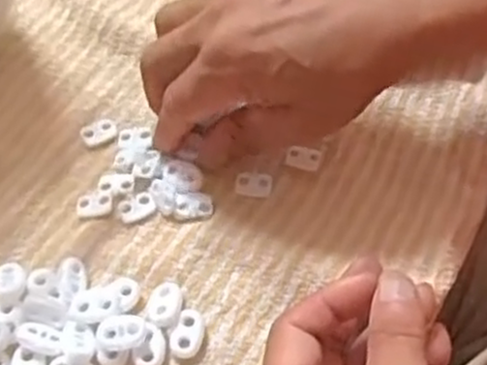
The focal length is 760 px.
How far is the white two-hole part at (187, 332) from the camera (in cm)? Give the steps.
Edge pixels: (187, 308), (187, 362)
Real size ≈ 2.5 cm
Size in the image = 362 - 308 = 54 px
Depth = focal length × real size / size in the image = 760 × 2.5 / 54 = 35.2 cm
